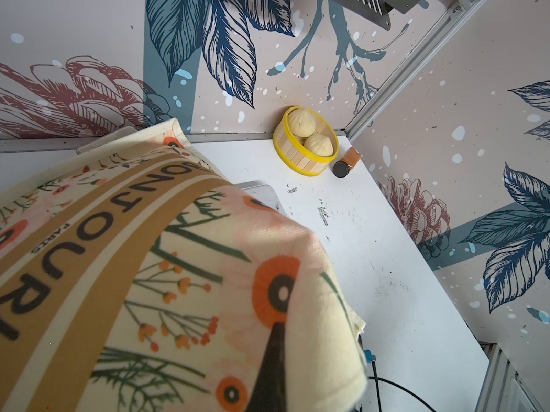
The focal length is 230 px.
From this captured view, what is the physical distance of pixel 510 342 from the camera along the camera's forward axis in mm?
599

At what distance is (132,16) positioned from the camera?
30.6 cm

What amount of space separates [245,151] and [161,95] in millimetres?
187

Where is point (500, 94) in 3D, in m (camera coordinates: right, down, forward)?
(0.528, -0.244, 0.511)

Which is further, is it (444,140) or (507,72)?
(444,140)

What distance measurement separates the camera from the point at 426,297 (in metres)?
0.578

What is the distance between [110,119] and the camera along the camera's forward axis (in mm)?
402

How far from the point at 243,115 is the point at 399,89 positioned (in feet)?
1.614

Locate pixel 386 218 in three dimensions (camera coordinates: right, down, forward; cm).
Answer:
(32.7, 3.3, 66.2)

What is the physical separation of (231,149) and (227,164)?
4.3 centimetres

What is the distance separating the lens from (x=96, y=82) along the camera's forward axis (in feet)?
1.142

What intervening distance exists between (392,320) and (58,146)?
67.7 centimetres

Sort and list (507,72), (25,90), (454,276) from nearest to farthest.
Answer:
1. (25,90)
2. (507,72)
3. (454,276)

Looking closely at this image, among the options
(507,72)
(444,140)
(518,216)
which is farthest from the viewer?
(444,140)

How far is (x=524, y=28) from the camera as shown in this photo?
0.463m

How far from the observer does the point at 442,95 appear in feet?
1.973

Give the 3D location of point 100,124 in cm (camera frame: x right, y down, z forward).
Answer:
(-29.2, -12.8, 40.1)

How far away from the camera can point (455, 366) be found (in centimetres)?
51.4

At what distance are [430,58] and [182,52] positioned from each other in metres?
0.636

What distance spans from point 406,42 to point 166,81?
59.4 cm

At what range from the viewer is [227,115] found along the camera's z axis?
517mm

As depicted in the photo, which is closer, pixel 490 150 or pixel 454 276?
pixel 490 150
